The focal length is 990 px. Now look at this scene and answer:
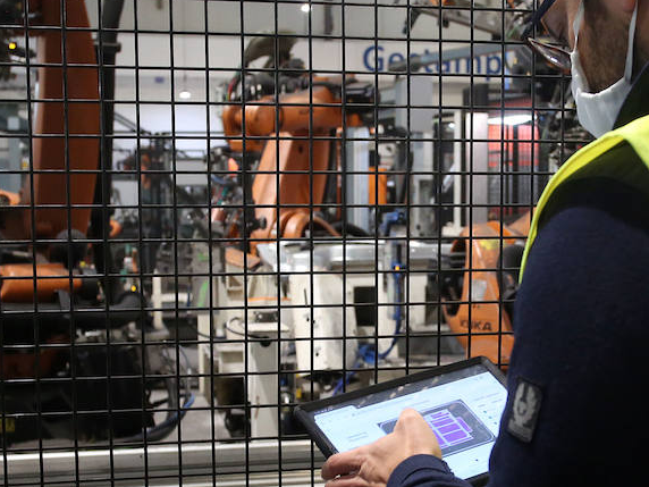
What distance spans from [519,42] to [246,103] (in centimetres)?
54

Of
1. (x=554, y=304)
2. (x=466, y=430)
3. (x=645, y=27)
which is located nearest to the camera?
(x=554, y=304)

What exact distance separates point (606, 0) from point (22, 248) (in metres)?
3.81

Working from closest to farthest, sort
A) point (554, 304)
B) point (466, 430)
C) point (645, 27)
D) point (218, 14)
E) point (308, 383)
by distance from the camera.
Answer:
point (554, 304), point (645, 27), point (466, 430), point (308, 383), point (218, 14)

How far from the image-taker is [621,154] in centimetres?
82

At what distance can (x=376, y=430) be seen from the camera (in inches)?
50.7

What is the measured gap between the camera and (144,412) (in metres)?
1.68

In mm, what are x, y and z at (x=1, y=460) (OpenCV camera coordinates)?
(-786, 534, 2459)

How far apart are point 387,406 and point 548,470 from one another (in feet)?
1.84

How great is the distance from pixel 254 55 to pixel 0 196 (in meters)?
2.27

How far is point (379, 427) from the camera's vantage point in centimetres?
129

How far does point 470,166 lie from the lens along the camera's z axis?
2001 mm

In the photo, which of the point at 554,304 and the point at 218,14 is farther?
the point at 218,14

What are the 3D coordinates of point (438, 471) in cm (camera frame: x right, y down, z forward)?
(12, 24, 101)

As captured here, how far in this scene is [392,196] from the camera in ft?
30.5

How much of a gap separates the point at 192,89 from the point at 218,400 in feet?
17.8

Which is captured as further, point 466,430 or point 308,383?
point 308,383

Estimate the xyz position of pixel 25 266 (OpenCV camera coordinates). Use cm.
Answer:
(-114, 10, 393)

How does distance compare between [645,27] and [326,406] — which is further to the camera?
[326,406]

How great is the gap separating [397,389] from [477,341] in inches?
153

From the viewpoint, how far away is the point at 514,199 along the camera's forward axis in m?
2.18

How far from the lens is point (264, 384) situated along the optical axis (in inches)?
197

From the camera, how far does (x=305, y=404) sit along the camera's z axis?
1.31 metres
